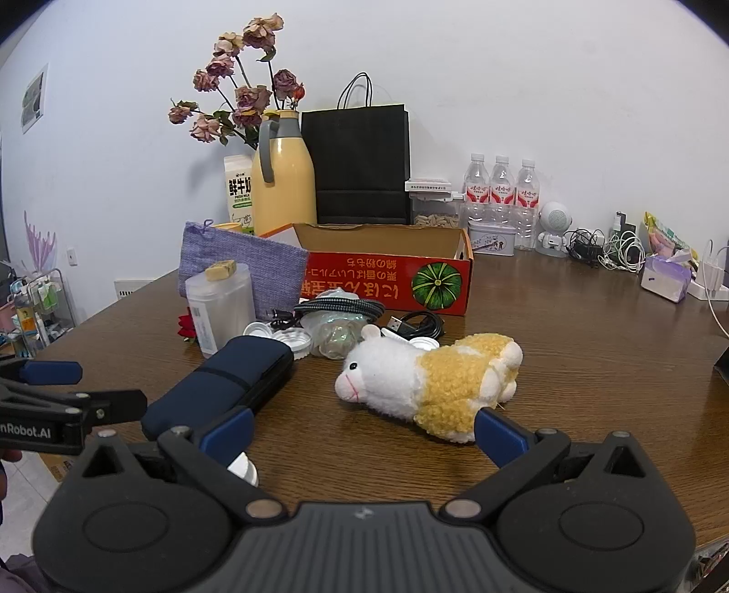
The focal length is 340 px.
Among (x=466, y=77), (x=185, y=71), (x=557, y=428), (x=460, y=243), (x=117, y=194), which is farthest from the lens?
(x=117, y=194)

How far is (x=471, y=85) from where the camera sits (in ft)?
2.107

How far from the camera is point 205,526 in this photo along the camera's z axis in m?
0.047

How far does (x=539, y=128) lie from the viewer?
2.128 feet

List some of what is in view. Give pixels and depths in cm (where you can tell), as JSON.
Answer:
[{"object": "navy zip case", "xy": [218, 387], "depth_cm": 22.9}, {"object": "crumpled clear bag", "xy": [339, 334]}, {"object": "black paper bag", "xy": [359, 164], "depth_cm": 69.9}, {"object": "tissue box", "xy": [665, 273]}, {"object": "red open carton", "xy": [387, 269], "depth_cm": 39.2}]

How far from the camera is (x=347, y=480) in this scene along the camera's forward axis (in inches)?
7.59

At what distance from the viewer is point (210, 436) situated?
0.309 feet

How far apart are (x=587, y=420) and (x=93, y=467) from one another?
300 mm

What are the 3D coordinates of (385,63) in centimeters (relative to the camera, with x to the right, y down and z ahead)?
(5.2, -66.9, 66.0)

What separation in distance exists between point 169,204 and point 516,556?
1.246m

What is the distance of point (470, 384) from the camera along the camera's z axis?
193mm

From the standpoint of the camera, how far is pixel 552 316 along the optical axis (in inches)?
15.74

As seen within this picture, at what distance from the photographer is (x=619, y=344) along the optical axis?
32.8 cm

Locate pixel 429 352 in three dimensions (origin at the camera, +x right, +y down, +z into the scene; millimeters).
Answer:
(43, 16, 222)

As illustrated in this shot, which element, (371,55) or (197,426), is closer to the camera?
(197,426)

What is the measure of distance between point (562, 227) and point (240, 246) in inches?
28.16

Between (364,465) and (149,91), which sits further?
(149,91)

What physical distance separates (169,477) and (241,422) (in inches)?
1.57
